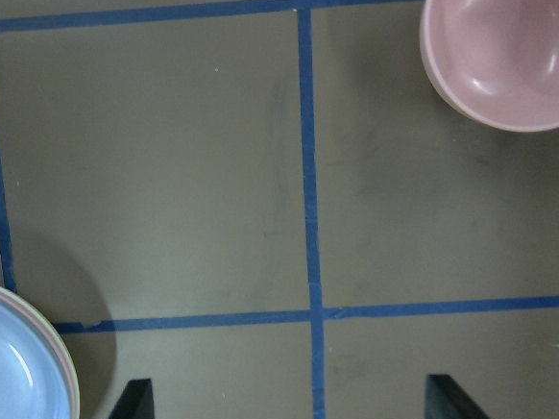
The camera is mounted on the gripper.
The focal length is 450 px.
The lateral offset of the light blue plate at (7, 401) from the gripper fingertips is 217 millimeters to the left.
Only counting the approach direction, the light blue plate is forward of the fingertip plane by 197 millimeters.
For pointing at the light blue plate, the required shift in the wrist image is down.
